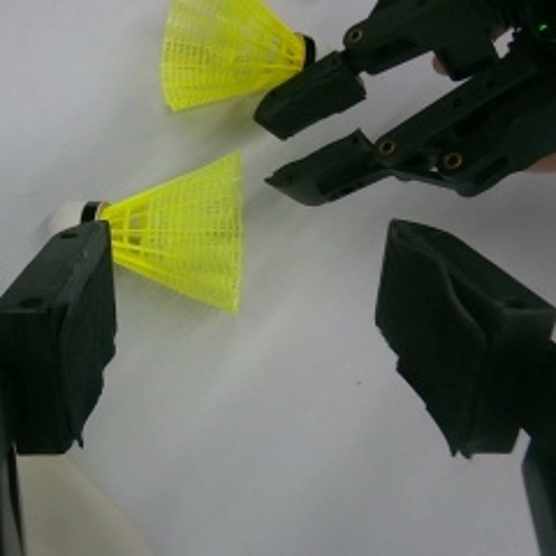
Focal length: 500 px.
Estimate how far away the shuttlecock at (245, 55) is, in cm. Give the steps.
Physical size ≈ 7.0 cm
Opposite edges: (163, 55), (311, 55)
Size in pixels = 311 - 163 = 148 px
Distance from the camera = focal length * physical size / size in pixels = 500 * 7.0 / 148 = 23.6 cm
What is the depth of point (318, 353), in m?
0.23
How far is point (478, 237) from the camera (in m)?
0.26
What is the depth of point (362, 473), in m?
0.22
